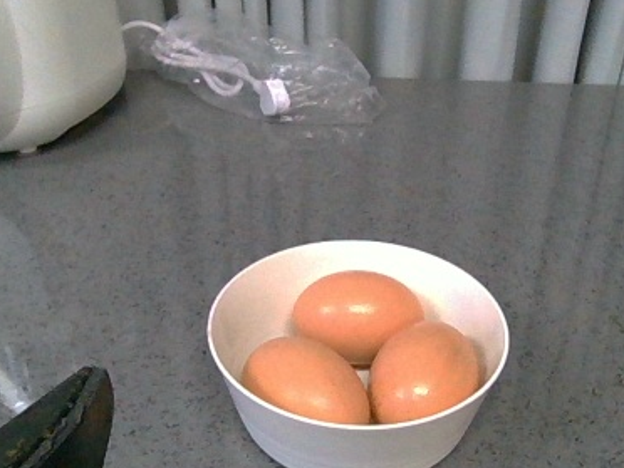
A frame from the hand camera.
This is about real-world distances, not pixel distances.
The distance of the spot at pixel column 618, row 260 from the spot at pixel column 259, row 358 is about 24.5 cm.
Between the spot at pixel column 379, row 106 and the spot at pixel column 391, row 343, the one lying at greater depth is the spot at pixel column 379, row 106.
The camera sees the spot at pixel column 319, row 46 at a depth of 61.3 cm.
Of the two, the spot at pixel column 259, row 358 and the spot at pixel column 618, row 260, the one nearest the camera is the spot at pixel column 259, row 358.
From the camera's viewpoint, the closer of the spot at pixel column 101, row 146 and the spot at pixel column 280, row 457 is the spot at pixel column 280, row 457.
The Euclidean distance from the spot at pixel column 101, row 146 to the spot at pixel column 319, row 46 measures 21.6 cm.
